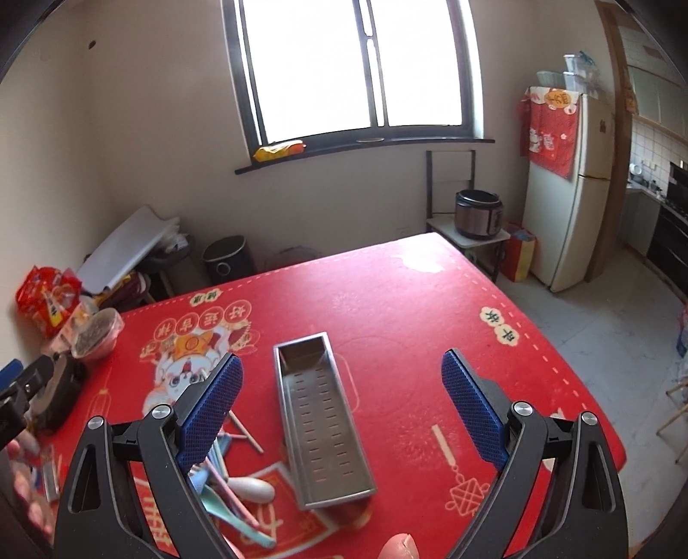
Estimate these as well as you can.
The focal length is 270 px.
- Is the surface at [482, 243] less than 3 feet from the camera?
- No.
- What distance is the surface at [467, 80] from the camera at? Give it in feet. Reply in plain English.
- Maybe 3.9 feet.
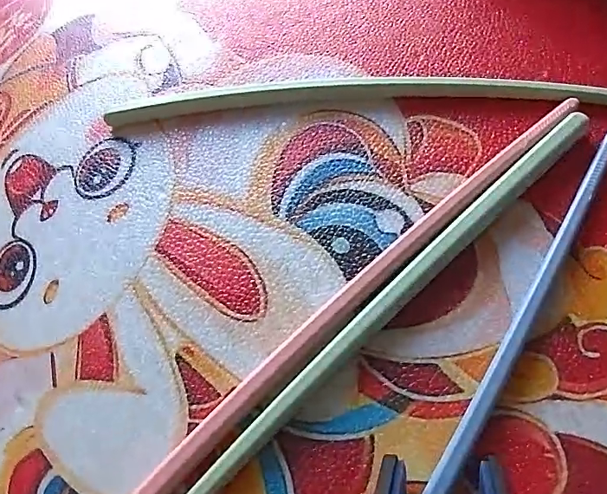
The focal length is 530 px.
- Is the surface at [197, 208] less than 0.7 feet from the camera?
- Yes.
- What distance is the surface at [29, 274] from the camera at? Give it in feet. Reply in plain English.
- Maybe 0.6 feet.
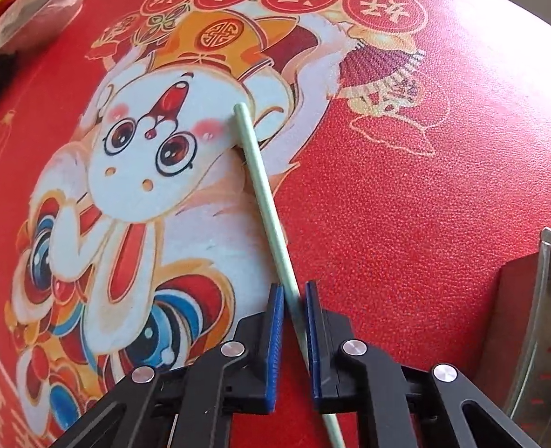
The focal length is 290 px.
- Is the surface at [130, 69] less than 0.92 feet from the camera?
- Yes.
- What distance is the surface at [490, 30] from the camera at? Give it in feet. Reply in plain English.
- Maybe 0.5 feet.
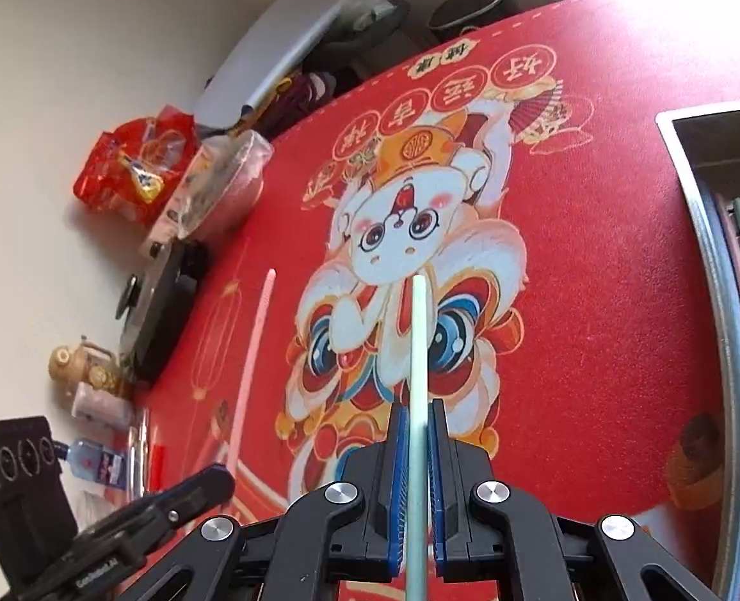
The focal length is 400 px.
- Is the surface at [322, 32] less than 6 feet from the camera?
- Yes.
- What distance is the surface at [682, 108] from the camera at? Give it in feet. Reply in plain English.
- Maybe 0.6 feet.
